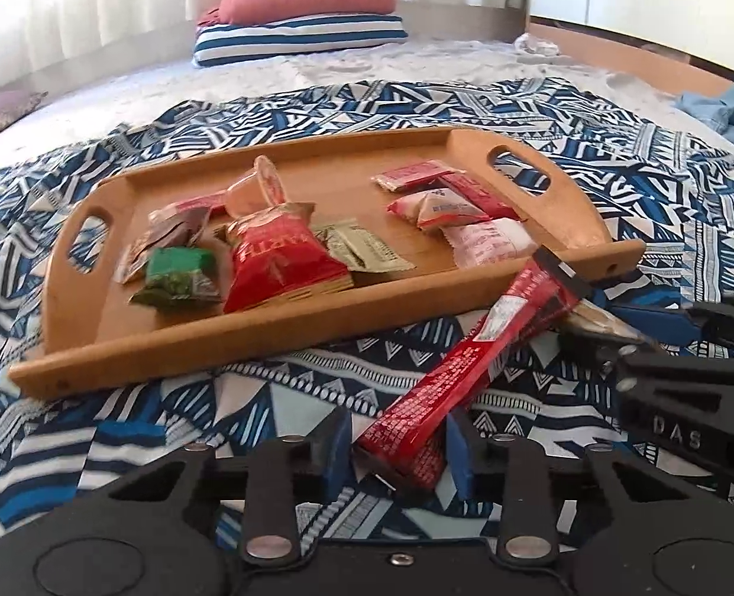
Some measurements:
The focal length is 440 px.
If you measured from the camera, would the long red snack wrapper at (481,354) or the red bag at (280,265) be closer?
long red snack wrapper
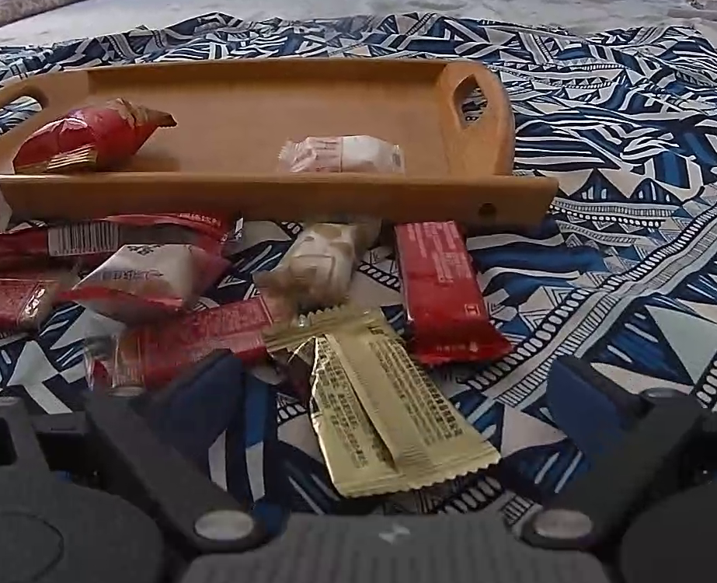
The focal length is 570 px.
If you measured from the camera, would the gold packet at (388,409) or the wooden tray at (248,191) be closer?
gold packet
